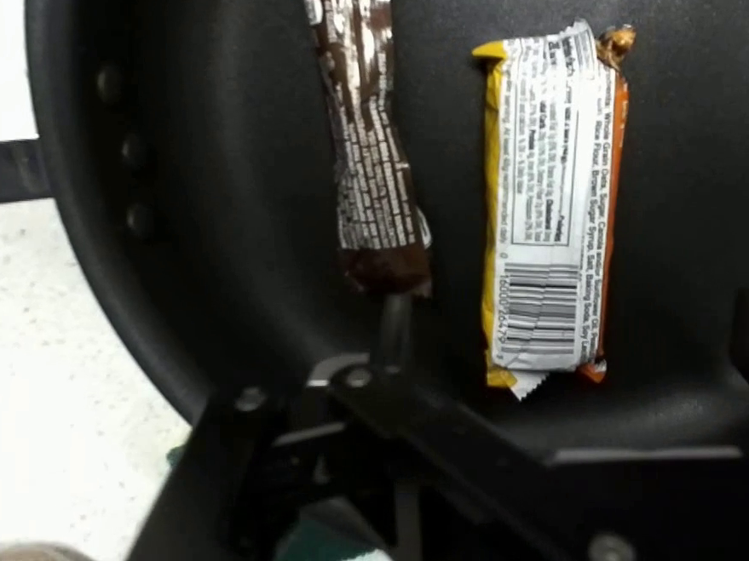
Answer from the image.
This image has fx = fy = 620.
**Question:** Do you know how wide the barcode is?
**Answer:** about 2.2 centimetres

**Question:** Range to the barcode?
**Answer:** about 20.2 centimetres

